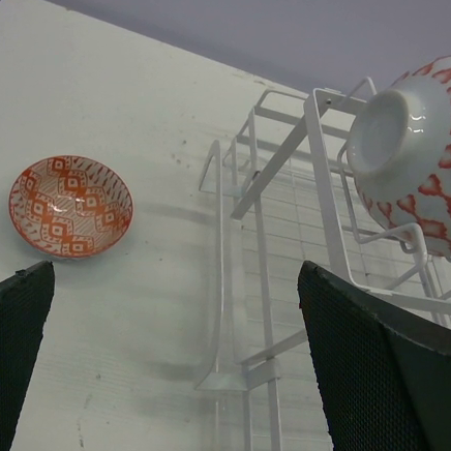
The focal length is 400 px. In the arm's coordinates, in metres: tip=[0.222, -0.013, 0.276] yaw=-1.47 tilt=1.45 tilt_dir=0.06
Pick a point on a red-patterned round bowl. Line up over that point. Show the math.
Red-patterned round bowl: at (70, 209)
Going straight down, the gripper lands at: (94, 413)
Offset right in the picture ≈ -0.052 m
Offset up in the picture ≈ 0.199 m
Picture right, in the arm's axes = (cos(yaw), sin(yaw)) = (cos(-1.47), sin(-1.47)) = (0.101, -0.995)
Picture up, in the arm's axes = (-sin(yaw), cos(yaw)) = (0.995, 0.101)
Move = offset right * picture right + offset up * picture up = -0.052 * (0.101, -0.995) + 0.199 * (0.995, 0.101) = (0.193, 0.072) m
Goal = tip + move = (0.222, -0.013) + (0.193, 0.072) = (0.415, 0.059) m
Length of the move = sqrt(0.193^2 + 0.072^2) = 0.206 m
Already lined up (within 0.02 m)? 0.206 >= 0.02, so no
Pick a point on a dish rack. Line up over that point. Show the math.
Dish rack: at (287, 210)
Going straight down, the gripper lands at: (94, 413)
Offset right in the picture ≈ 0.224 m
Offset up in the picture ≈ 0.262 m
Picture right, in the arm's axes = (cos(yaw), sin(yaw)) = (cos(-1.47), sin(-1.47)) = (0.101, -0.995)
Picture up, in the arm's axes = (-sin(yaw), cos(yaw)) = (0.995, 0.101)
Move = offset right * picture right + offset up * picture up = 0.224 * (0.101, -0.995) + 0.262 * (0.995, 0.101) = (0.283, -0.196) m
Goal = tip + move = (0.222, -0.013) + (0.283, -0.196) = (0.505, -0.209) m
Length of the move = sqrt(0.283^2 + (-0.196)^2) = 0.344 m
Already lined up (within 0.02 m)? 0.344 >= 0.02, so no
